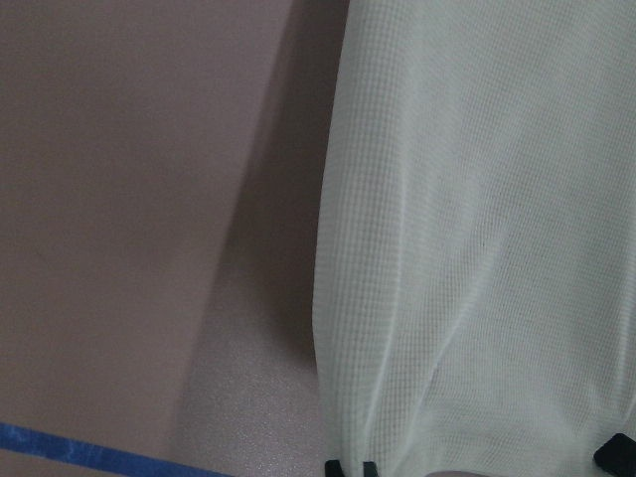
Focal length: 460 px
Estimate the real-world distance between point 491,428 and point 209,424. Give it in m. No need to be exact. Roughly 0.13 m.
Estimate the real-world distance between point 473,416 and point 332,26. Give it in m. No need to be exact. Roughly 0.18 m.
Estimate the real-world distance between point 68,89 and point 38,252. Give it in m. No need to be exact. Roughly 0.06 m.
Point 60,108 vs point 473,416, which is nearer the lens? Point 60,108 is closer.
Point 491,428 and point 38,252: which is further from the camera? Farther: point 491,428
